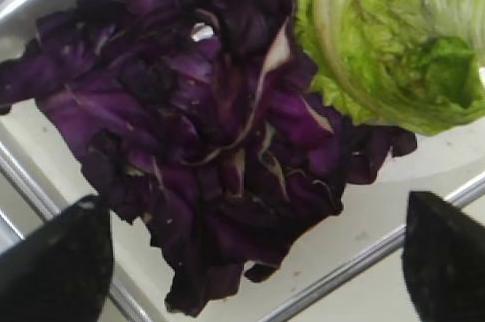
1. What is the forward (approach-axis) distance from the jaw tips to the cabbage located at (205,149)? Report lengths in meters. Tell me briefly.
Roughly 0.060 meters.
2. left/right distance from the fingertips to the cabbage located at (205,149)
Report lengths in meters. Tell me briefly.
Maybe 0.019 meters to the left.
